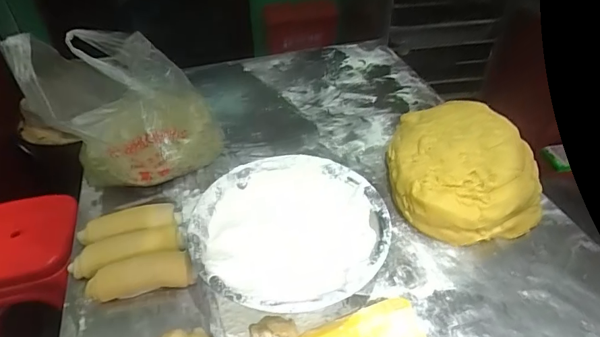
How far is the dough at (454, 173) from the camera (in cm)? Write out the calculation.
Endpoints: (386, 171), (539, 171)
Actual size ≈ 26.5 cm
Apparent size = 539 − 386 = 153 px
Focal length ≈ 410 px
Distance = focal length × actual size ÷ apparent size = 410 × 26.5 ÷ 153 = 71.0 cm
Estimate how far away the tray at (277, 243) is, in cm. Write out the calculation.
Endpoints: (187, 234), (391, 234)
Actual size ≈ 30.8 cm
Apparent size = 391 − 187 = 204 px
Distance = focal length × actual size ÷ apparent size = 410 × 30.8 ÷ 204 = 61.9 cm
